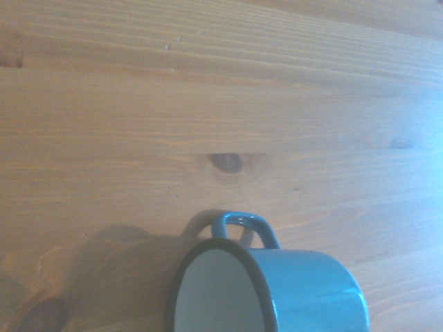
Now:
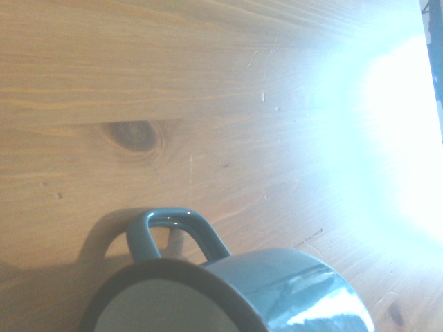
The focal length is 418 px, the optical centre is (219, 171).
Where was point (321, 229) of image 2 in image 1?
[386, 252]
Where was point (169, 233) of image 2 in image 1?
[244, 230]
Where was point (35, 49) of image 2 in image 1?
[173, 109]
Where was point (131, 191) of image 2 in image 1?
[220, 199]
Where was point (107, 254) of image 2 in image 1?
[199, 236]
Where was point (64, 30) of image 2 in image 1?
[191, 96]
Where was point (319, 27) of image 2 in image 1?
[414, 77]
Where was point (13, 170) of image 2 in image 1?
[153, 178]
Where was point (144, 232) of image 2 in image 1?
[221, 225]
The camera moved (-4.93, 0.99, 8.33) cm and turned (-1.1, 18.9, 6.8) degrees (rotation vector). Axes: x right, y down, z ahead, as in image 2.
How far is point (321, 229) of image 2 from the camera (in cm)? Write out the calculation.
Same point in image 1: (386, 252)
Lens distortion: small
With the camera's turn undone = (386, 252) rotated by (1.1, -18.9, -6.8) degrees = (247, 227)
Shift in x = 247 − 321 = -74 px
Pixels from centre = 247 − 219 = 28 px
Depth = (focal length × move right − pixels from centre × move ahead) ÷ shift = (418 × (-4.93) − 28 × 8.33) ÷ (-74) = (-2060.74 − 233.24) ÷ (-74) = -2293.98 ÷ (-74) = 31.0 cm
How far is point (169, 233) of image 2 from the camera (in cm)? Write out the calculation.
Same point in image 1: (244, 230)
Lens distortion: small
With the camera's turn undone = (244, 230) rotated by (1.1, -18.9, -6.8) degrees = (110, 229)
Shift in x = 110 − 169 = -59 px
Pixels from centre = 110 − 219 = -109 px
Depth = (focal length × move right − pixels from centre × move ahead) ÷ shift = (418 × (-4.93) − (-109) × 8.33) ÷ (-59) = (-2060.74 − (-907.97)) ÷ (-59) = -1152.77 ÷ (-59) = 19.5 cm
